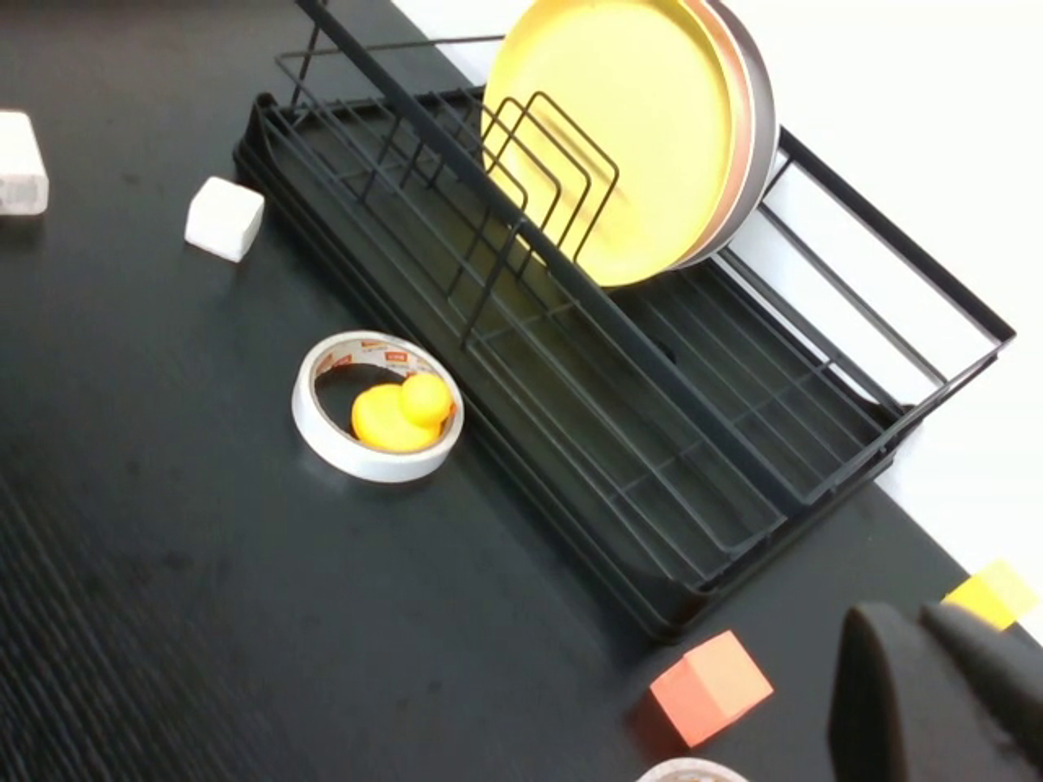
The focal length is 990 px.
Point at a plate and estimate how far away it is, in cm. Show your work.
Position in the image: (628, 114)
Edges: (484, 143), (734, 143)
Size in the image = 734 − 484 = 250 px
Actual size ≈ 17.1 cm
Distance from the camera = focal length × actual size ÷ size in the image = 990 × 17.1 ÷ 250 = 67.7 cm
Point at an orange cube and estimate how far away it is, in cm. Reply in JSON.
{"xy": [709, 686], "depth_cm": 49.1}
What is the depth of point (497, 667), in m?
0.49
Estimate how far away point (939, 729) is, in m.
0.09
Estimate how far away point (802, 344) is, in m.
0.77
